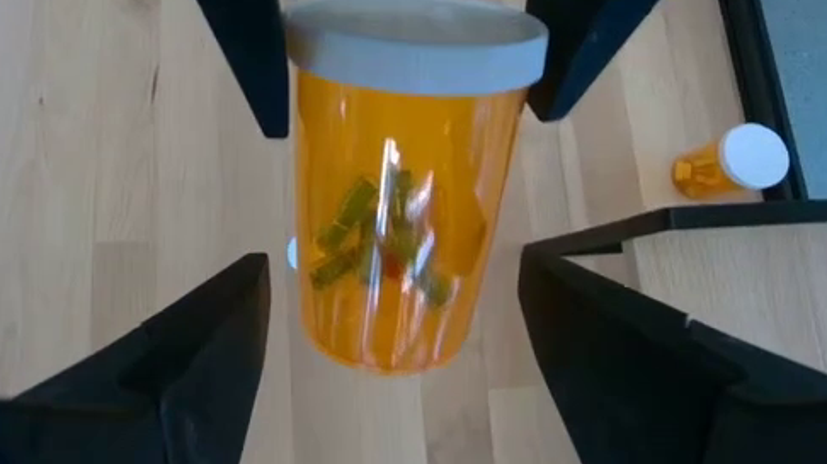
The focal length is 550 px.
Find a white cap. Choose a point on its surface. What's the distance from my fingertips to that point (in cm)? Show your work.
Where the fingertips would meet: at (404, 279), depth ≈ 10.9 cm
White cap: at (754, 158), depth ≈ 36.8 cm
Forward = object depth − fingertip depth = 36.8 − 10.9 = 25.9 cm
Right of the fingertips ≈ 26.2 cm
Down from the fingertips ≈ -3.6 cm
Distance = √(forward² + right² + down²) = √(25.9² + 26.2² + (-3.6)²) = 37.0 cm
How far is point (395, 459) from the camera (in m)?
0.381
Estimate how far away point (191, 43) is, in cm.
44.0
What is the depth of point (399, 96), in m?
0.083
